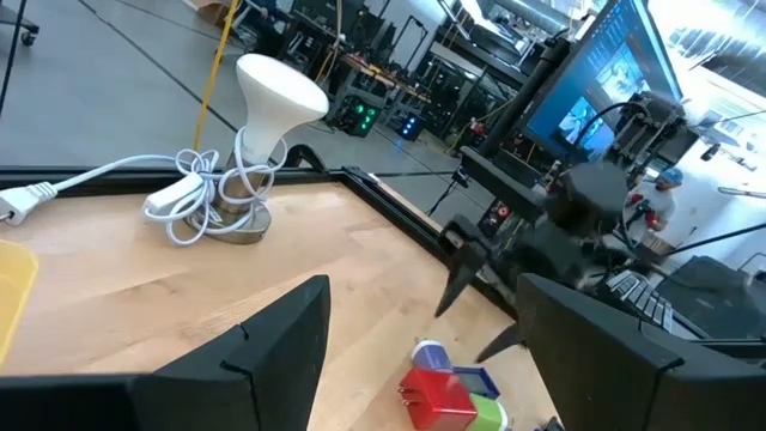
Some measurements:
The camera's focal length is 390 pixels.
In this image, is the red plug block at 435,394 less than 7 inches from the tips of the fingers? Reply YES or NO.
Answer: NO
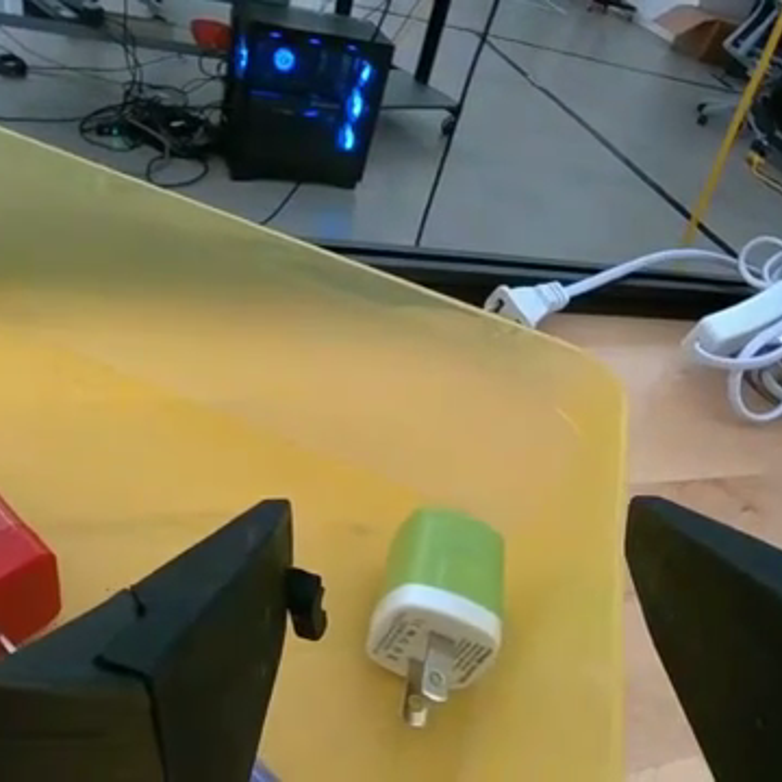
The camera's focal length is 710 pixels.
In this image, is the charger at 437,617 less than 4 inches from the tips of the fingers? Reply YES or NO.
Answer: YES
